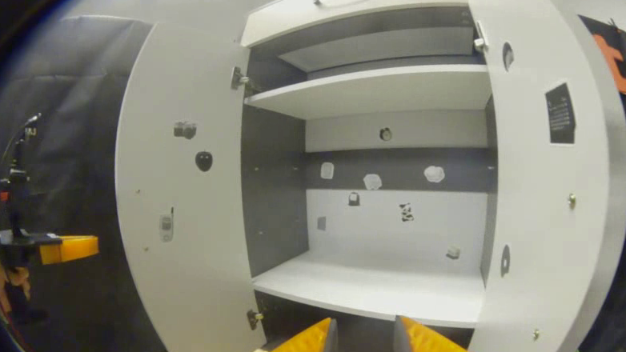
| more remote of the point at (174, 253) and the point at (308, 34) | point at (308, 34) |
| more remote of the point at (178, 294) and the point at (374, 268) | point at (374, 268) |
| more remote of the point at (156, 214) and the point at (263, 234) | point at (263, 234) |
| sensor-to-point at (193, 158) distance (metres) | 0.461 |
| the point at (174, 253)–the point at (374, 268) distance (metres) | 0.466 |
